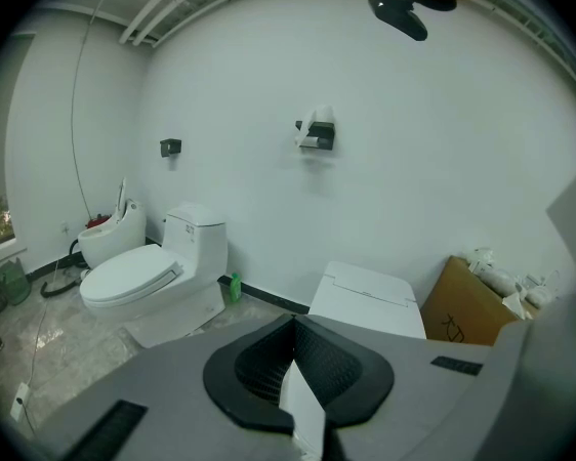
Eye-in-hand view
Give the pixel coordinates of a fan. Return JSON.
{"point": null}

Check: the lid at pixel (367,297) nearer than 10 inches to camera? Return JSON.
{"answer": false}

